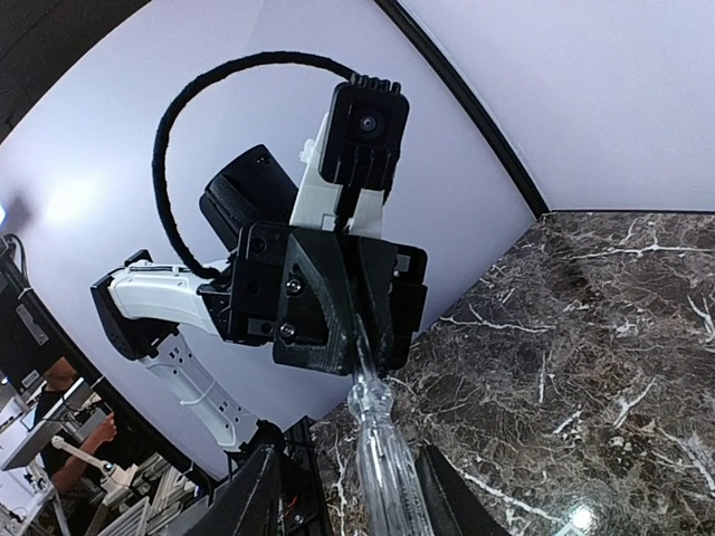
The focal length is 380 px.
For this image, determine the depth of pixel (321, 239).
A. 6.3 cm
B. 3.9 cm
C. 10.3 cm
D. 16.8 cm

D.

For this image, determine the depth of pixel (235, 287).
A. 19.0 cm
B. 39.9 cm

A.

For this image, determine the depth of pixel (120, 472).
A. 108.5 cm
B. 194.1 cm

A.

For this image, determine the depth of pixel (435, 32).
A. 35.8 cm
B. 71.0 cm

B.

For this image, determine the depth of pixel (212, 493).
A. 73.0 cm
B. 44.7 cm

A.

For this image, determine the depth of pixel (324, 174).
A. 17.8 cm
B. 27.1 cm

A.

